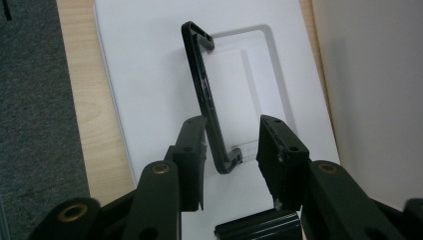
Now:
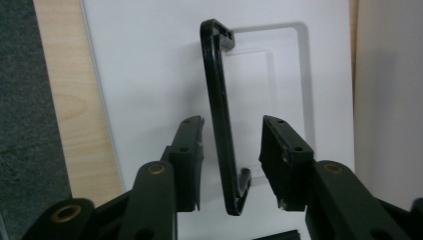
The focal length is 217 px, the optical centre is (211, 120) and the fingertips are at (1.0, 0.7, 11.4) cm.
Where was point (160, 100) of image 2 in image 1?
[159, 101]
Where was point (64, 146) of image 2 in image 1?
[83, 145]
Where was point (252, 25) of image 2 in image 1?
[227, 30]
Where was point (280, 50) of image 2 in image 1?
[252, 48]
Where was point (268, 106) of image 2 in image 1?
[249, 97]
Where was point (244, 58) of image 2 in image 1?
[223, 56]
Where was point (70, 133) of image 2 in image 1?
[88, 133]
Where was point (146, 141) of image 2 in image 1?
[152, 140]
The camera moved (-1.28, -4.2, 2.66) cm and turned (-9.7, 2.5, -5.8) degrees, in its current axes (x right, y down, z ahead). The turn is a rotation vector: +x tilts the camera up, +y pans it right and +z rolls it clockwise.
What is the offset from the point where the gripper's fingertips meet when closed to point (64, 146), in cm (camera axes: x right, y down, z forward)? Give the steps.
In image 1: (83, 145)
Lens distortion: small
Corrected for the turn = (83, 145) rotated by (9.7, -2.5, 5.8) degrees = (70, 94)
Shift in y = 94 − 146 = -52 px
Pixels from centre = 94 − 120 = -26 px
Depth = (focal length × move down − pixels from centre × move ahead) / shift = (217 × (-4.2) − (-26) × 2.66) / (-52) = (-911.4 − (-69.16)) / (-52) = -842.24 / (-52) = 16.2 cm
Right of the camera = (x − centre x) × depth / focal length = (64 − 211) × 16.2 / 217 = -11.0 cm
Down from the camera = (y − centre y) × depth / focal length = (146 − 120) × 16.2 / 217 = 1.9 cm
From the fingertips = (right, down, depth) − fingertips = (-11.0, 1.9, 16.2) − (1.0, 0.7, 11.4) = (-12.0, 1.2, 4.8) cm
Is that point where the fingertips would close? no
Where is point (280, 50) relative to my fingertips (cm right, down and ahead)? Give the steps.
In image 1: (252, 48)
Lens distortion: small
Corrected for the turn = (252, 48) rotated by (9.7, -2.5, 5.8) degrees = (254, 10)
Shift in y = 10 − 50 = -40 px
Pixels from centre = 10 − 120 = -110 px
Depth = (focal length × move down − pixels from centre × move ahead) / shift = (217 × (-4.2) − (-110) × 2.66) / (-40) = (-911.4 − (-292.6)) / (-40) = -618.8 / (-40) = 15.5 cm
Right of the camera = (x − centre x) × depth / focal length = (280 − 211) × 15.5 / 217 = 4.9 cm
Down from the camera = (y − centre y) × depth / focal length = (50 − 120) × 15.5 / 217 = -5.0 cm
From the fingertips = (right, down, depth) − fingertips = (4.9, -5.0, 15.5) − (1.0, 0.7, 11.4) = (3.9, -5.7, 4.1) cm
Is that point where the fingertips would close? no
